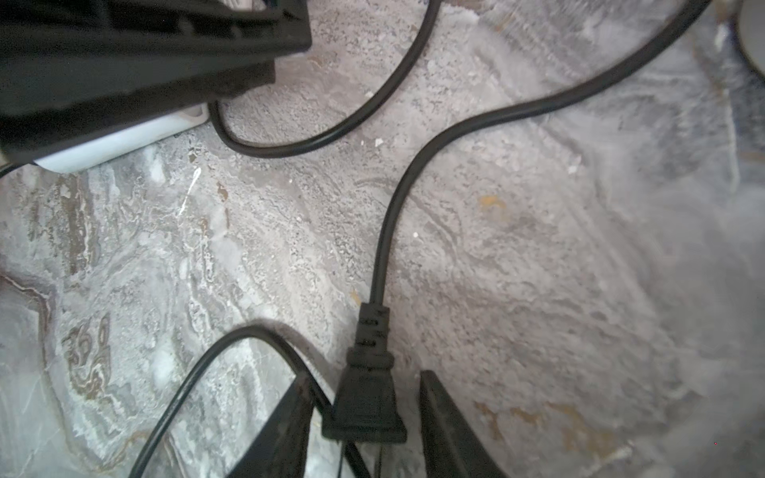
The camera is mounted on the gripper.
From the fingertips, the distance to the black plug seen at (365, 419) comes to 1.3 centimeters.
